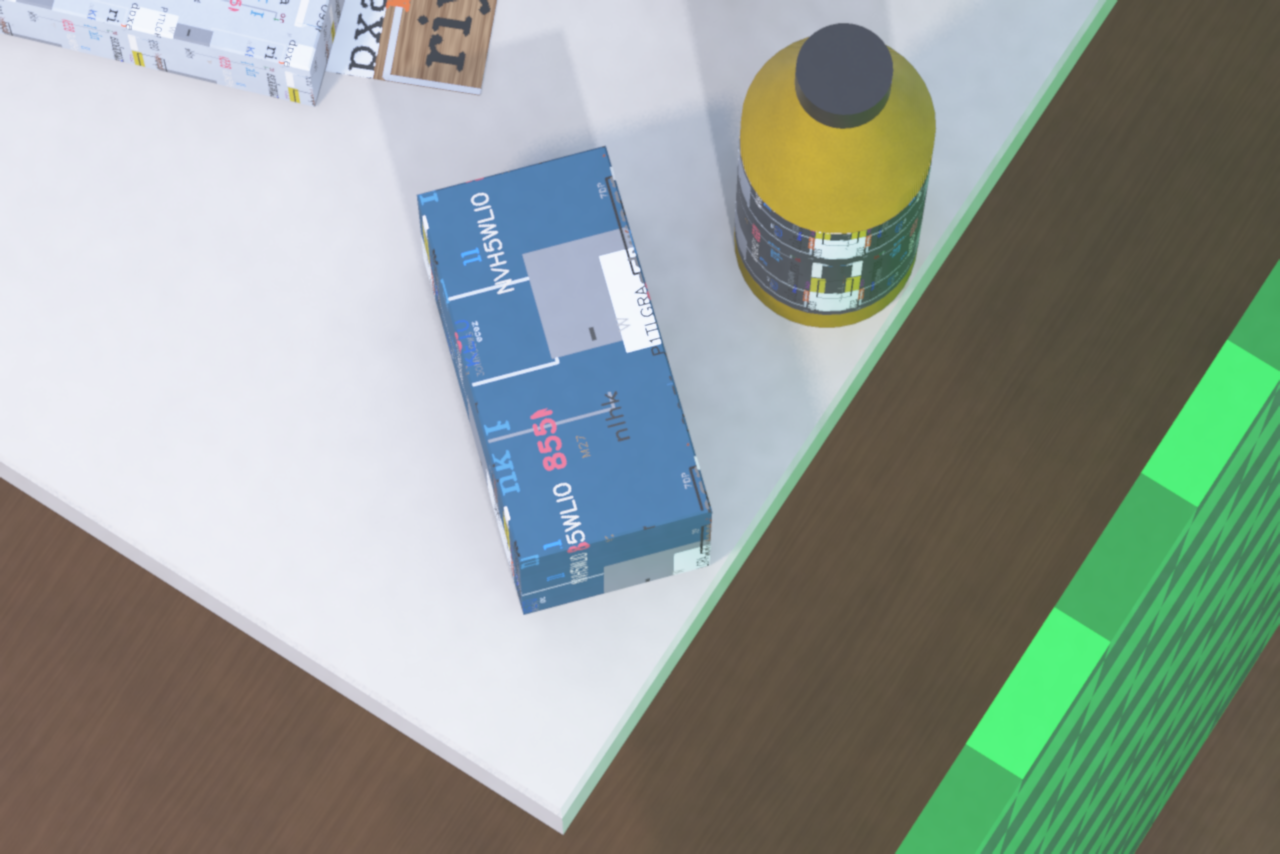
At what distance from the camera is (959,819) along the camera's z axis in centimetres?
168.5

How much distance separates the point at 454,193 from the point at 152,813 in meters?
0.979

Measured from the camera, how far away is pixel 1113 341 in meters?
2.815

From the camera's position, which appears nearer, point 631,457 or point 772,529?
point 631,457

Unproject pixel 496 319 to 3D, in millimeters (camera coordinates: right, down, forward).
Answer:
(-46, -35, 1809)

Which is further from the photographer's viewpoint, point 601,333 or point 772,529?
point 772,529

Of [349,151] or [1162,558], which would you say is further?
[349,151]

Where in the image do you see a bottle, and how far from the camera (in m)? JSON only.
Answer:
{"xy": [832, 177], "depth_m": 1.756}

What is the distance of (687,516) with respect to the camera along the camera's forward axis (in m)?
1.791

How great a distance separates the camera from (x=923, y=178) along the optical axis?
70.18 inches

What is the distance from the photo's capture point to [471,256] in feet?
5.954

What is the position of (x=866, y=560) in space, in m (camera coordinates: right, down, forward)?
(0.112, 0.066, 2.783)

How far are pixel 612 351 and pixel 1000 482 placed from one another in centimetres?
100.8

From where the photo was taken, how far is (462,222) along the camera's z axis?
181.8cm

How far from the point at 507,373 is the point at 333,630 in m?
0.113

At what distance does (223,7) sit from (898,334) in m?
0.987

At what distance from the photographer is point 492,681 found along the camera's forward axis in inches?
72.68

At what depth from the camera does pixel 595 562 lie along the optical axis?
1812 mm
